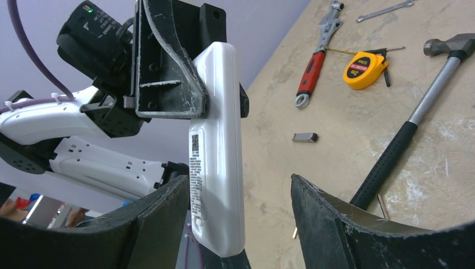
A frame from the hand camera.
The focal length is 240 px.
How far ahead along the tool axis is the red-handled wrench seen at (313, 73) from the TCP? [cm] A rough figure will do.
Around 34 centimeters
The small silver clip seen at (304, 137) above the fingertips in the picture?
Yep
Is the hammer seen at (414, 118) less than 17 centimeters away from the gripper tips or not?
Nope
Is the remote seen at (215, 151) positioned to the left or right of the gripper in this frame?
Left
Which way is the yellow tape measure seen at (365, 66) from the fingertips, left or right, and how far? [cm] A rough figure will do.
Right 19 centimeters
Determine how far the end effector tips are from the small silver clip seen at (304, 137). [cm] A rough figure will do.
Around 29 centimeters
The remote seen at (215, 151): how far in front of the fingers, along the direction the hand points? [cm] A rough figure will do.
Around 1 centimeter
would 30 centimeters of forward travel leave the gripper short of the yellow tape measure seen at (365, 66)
Nope
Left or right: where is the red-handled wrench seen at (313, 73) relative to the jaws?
Right
